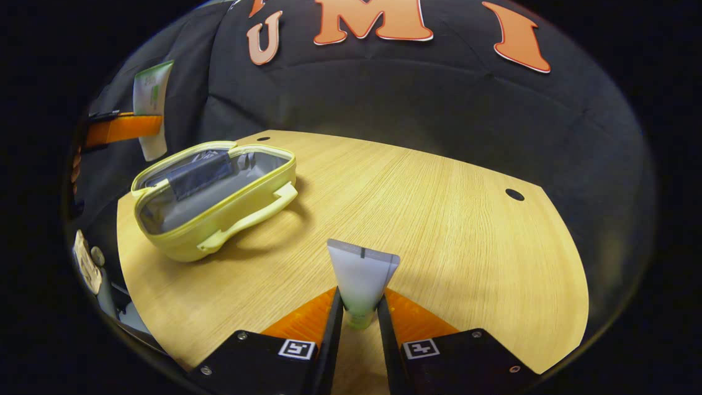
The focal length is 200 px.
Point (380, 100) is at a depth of 508 mm.
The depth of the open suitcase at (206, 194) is 330 mm.
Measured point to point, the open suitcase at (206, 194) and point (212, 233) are 187 mm apart.
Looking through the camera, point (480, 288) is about 175 mm away.
